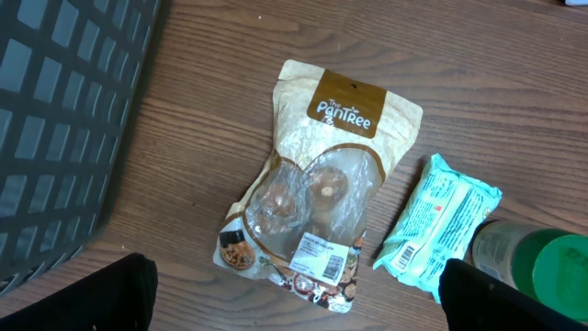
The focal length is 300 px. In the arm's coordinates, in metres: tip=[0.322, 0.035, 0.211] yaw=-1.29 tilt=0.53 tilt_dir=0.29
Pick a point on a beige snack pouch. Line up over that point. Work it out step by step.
Beige snack pouch: pixel (290, 240)
Going straight down, the gripper lands at: (294, 217)
Error right in the picture ≈ -0.004 m
Error up in the picture ≈ -0.022 m
Picture right, in the arm's axes = (cos(yaw), sin(yaw)) = (cos(-1.29), sin(-1.29)) = (0.277, -0.961)
Picture up, in the arm's axes = (-sin(yaw), cos(yaw)) = (0.961, 0.277)
Move = error right · picture right + error up · picture up = -0.004 · (0.277, -0.961) + (-0.022) · (0.961, 0.277) = (-0.022, -0.002) m
Goal = tip + move = (0.322, 0.035) + (-0.022, -0.002) = (0.300, 0.033) m
Distance to move = √((-0.022)² + (-0.002)²) = 0.022 m
Lined up to begin with (within 0.02 m)? 0.022 ≥ 0.02, so no
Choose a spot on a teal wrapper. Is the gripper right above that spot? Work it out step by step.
Teal wrapper: pixel (454, 200)
Going straight down, the gripper lands at: (294, 217)
Error right in the picture ≈ 0.152 m
Error up in the picture ≈ 0.018 m
Picture right, in the arm's axes = (cos(yaw), sin(yaw)) = (cos(-1.29), sin(-1.29)) = (0.277, -0.961)
Picture up, in the arm's axes = (-sin(yaw), cos(yaw)) = (0.961, 0.277)
Move = error right · picture right + error up · picture up = 0.152 · (0.277, -0.961) + 0.018 · (0.961, 0.277) = (0.059, -0.141) m
Goal = tip + move = (0.322, 0.035) + (0.059, -0.141) = (0.381, -0.106) m
Distance to move = √(0.059² + (-0.141)²) = 0.153 m
Lined up (within 0.02 m)? 0.153 ≥ 0.02, so no
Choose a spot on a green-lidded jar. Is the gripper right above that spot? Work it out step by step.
Green-lidded jar: pixel (529, 256)
Going straight down, the gripper lands at: (294, 217)
Error right in the picture ≈ 0.184 m
Error up in the picture ≈ -0.023 m
Picture right, in the arm's axes = (cos(yaw), sin(yaw)) = (cos(-1.29), sin(-1.29)) = (0.277, -0.961)
Picture up, in the arm's axes = (-sin(yaw), cos(yaw)) = (0.961, 0.277)
Move = error right · picture right + error up · picture up = 0.184 · (0.277, -0.961) + (-0.023) · (0.961, 0.277) = (0.029, -0.183) m
Goal = tip + move = (0.322, 0.035) + (0.029, -0.183) = (0.351, -0.148) m
Distance to move = √(0.029² + (-0.183)²) = 0.185 m
Lined up (within 0.02 m)? 0.185 ≥ 0.02, so no
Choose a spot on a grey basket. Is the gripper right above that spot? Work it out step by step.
Grey basket: pixel (78, 42)
Going straight down, the gripper lands at: (294, 217)
Error right in the picture ≈ -0.143 m
Error up in the picture ≈ 0.119 m
Picture right, in the arm's axes = (cos(yaw), sin(yaw)) = (cos(-1.29), sin(-1.29)) = (0.277, -0.961)
Picture up, in the arm's axes = (-sin(yaw), cos(yaw)) = (0.961, 0.277)
Move = error right · picture right + error up · picture up = -0.143 · (0.277, -0.961) + 0.119 · (0.961, 0.277) = (0.075, 0.170) m
Goal = tip + move = (0.322, 0.035) + (0.075, 0.170) = (0.397, 0.205) m
Distance to move = √(0.075² + 0.170²) = 0.186 m
Lined up (within 0.02 m)? 0.186 ≥ 0.02, so no
